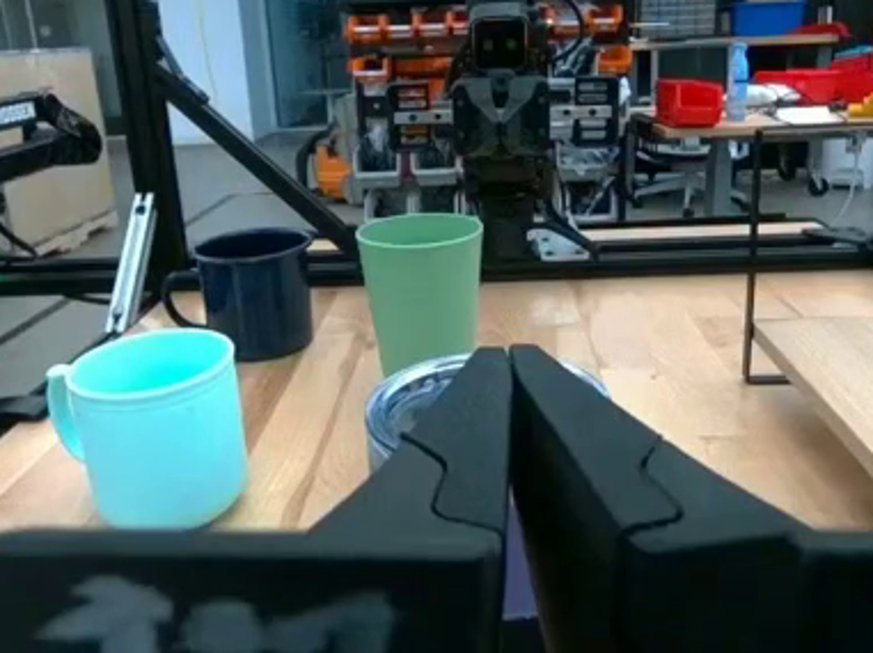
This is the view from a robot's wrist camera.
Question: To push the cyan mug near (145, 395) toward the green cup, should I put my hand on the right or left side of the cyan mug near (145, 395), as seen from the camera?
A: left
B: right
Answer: A

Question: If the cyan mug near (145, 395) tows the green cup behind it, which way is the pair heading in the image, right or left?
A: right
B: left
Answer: B

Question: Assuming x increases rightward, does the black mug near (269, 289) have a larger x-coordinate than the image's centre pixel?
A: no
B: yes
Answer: A

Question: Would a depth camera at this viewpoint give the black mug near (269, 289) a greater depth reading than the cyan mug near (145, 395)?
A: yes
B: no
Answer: A

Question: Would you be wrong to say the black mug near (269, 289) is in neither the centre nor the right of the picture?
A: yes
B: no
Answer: B

